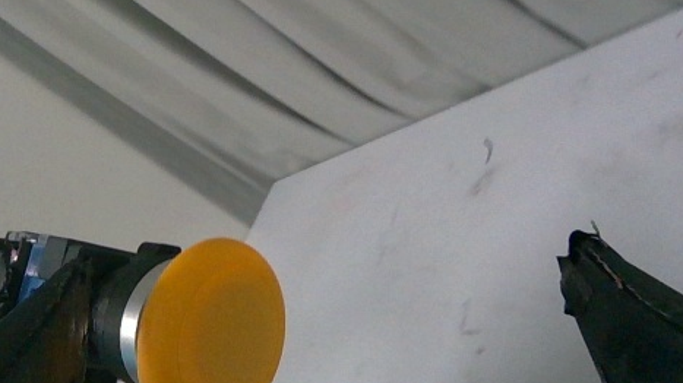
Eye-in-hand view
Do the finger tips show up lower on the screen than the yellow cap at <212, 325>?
no
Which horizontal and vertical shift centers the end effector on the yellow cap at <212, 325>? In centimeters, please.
left: 1.7, down: 2.4
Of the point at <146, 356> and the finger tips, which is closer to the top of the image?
the finger tips
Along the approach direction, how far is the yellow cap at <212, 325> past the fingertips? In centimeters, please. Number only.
0.7
